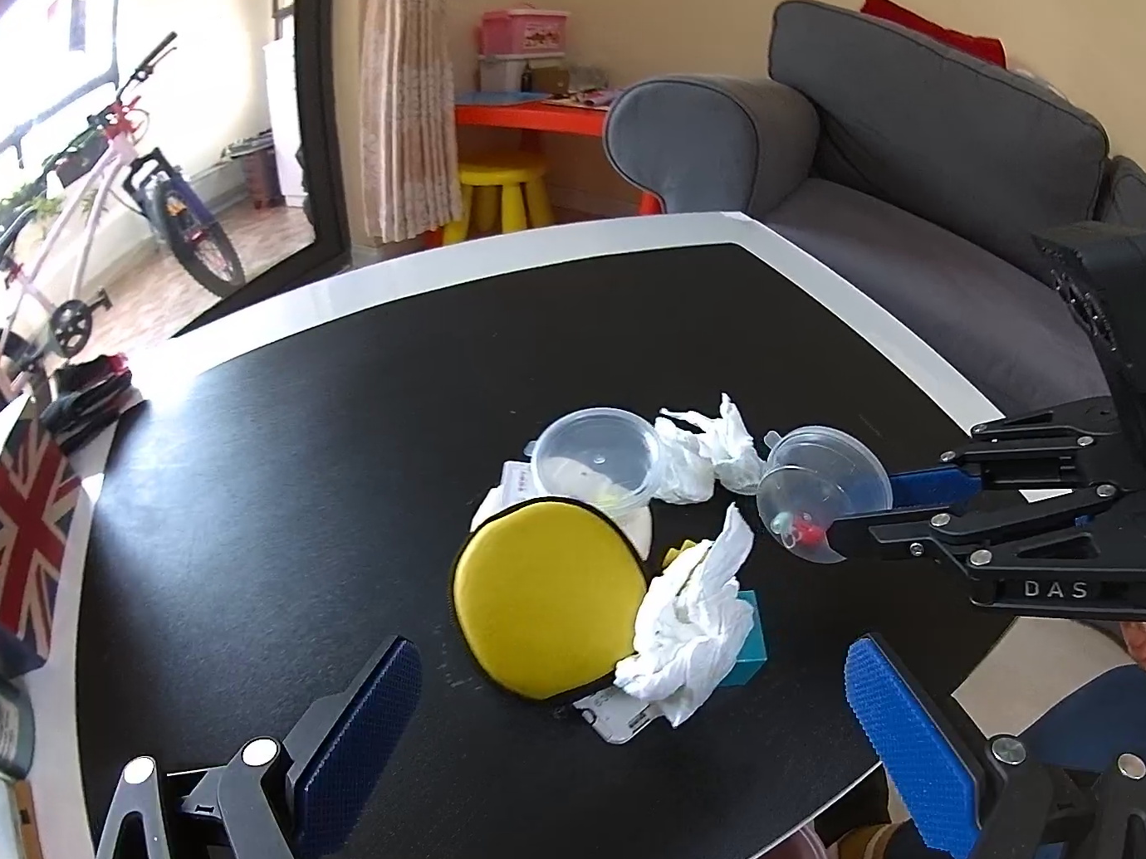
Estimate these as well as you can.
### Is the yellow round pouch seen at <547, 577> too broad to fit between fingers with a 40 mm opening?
Yes.

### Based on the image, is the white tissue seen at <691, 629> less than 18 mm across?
No.

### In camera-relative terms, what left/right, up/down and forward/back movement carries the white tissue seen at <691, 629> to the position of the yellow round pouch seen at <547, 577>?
Left 50 mm; up 15 mm; forward 15 mm.

